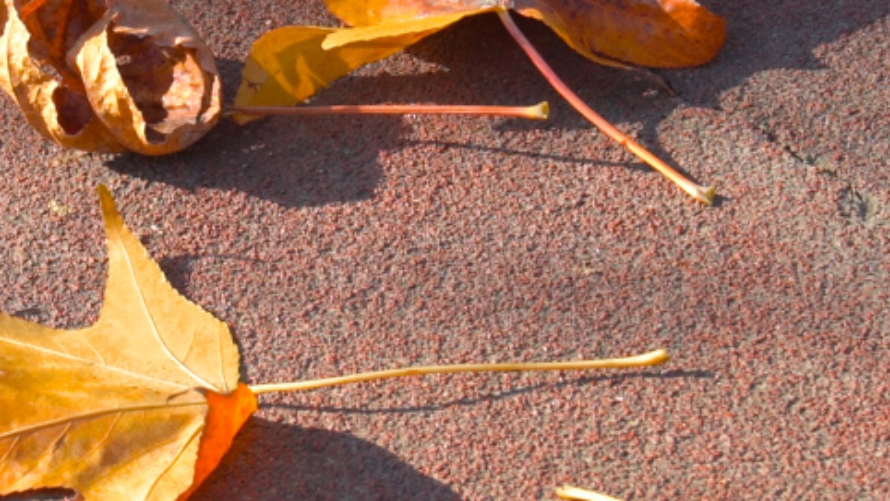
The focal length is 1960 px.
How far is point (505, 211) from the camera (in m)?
0.465
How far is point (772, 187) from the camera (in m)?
0.467
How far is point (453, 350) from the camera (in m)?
0.434
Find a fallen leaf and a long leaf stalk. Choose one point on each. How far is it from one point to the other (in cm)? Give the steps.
Fallen leaf: pixel (98, 394), depth ≈ 40.6 cm
Long leaf stalk: pixel (466, 368), depth ≈ 42.4 cm
Difference across the image ≈ 7.8 cm
Depth difference = 42.4 - 40.6 = 1.8 cm
Total distance = √(difference across the image² + depth difference²) = √(7.8² + 1.8²) = 8.0 cm
